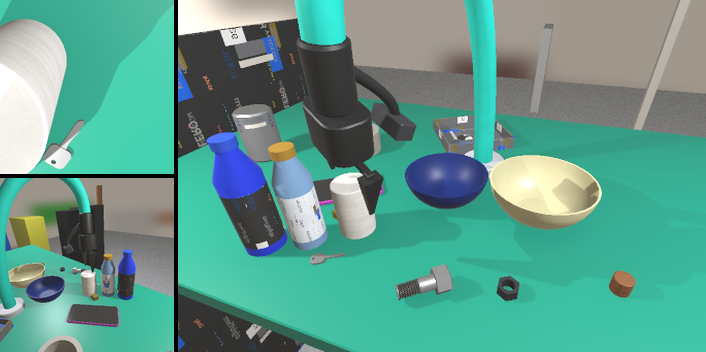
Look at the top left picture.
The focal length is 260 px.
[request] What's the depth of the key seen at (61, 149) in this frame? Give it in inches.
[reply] 7.8 inches
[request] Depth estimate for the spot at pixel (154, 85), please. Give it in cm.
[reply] 18.1 centimeters
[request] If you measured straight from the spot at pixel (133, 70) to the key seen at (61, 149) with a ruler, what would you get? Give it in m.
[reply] 0.080 meters
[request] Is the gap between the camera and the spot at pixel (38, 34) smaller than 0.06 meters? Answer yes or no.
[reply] No
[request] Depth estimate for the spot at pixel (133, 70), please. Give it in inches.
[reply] 7.0 inches
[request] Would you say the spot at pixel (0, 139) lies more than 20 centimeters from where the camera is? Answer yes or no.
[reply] No
